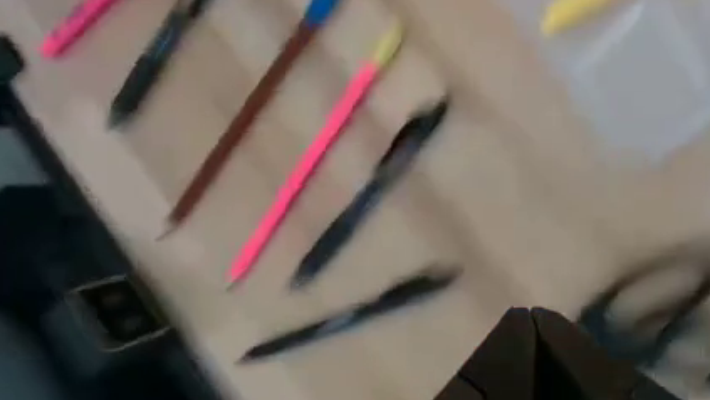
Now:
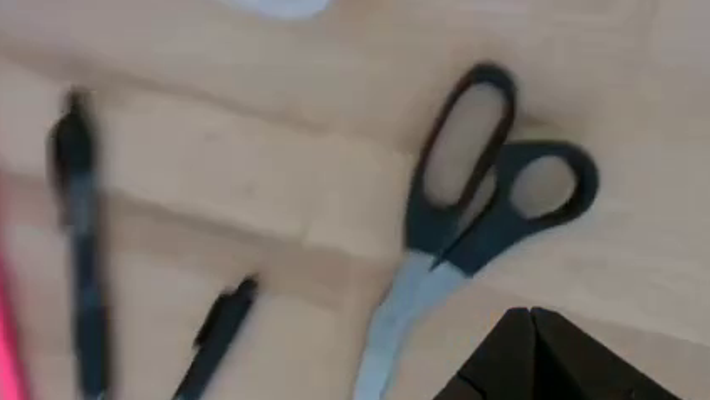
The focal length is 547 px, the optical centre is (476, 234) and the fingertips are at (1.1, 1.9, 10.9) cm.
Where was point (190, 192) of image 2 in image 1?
[461, 194]
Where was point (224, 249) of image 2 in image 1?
[450, 242]
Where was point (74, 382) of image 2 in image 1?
[298, 257]
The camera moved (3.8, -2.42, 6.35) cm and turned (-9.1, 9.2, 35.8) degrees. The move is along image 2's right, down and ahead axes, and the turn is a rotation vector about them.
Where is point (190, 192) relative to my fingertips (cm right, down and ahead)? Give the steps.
In image 1: (461, 194)
Lens distortion: small
Corrected for the turn = (461, 194) rotated by (9.1, -9.2, -35.8) degrees = (327, 153)
Disparity in x = 327 - 190 = 137 px
Pixels from centre = 327 - 476 = -149 px
Depth = (focal length * move right - pixels from centre * move ahead) / disparity = (547 * 3.8 - (-149) * 6.35) / 137 = (2078.6 - (-946.15)) / 137 = 3024.75 / 137 = 22.1 cm
Right of the camera = (x - centre x) * depth / focal length = (190 - 476) * 22.1 / 547 = -11.6 cm
Down from the camera = (y - centre y) * depth / focal length = (192 - 234) * 22.1 / 547 = -1.7 cm
Offset = (right, down, depth) - fingertips = (-11.6, -1.7, 22.1) - (1.1, 1.9, 10.9) = (-12.7, -3.6, 11.2) cm
Would the fingertips close on that exact spot? no
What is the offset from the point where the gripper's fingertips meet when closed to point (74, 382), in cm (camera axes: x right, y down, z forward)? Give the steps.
In image 1: (298, 257)
Lens distortion: small
Corrected for the turn = (298, 257) rotated by (9.1, -9.2, -35.8) degrees = (227, 307)
Disparity in x = 227 - 74 = 153 px
Pixels from centre = 227 - 476 = -249 px
Depth = (focal length * move right - pixels from centre * move ahead) / disparity = (547 * 3.8 - (-249) * 6.35) / 153 = (2078.6 - (-1581.15)) / 153 = 3659.75 / 153 = 23.9 cm
Right of the camera ~ -17.8 cm
Down from the camera ~ 6.5 cm
Offset = (right, down, depth) - fingertips = (-17.8, 6.5, 23.9) - (1.1, 1.9, 10.9) = (-18.9, 4.6, 13.0) cm
Would the fingertips close on that exact spot? no
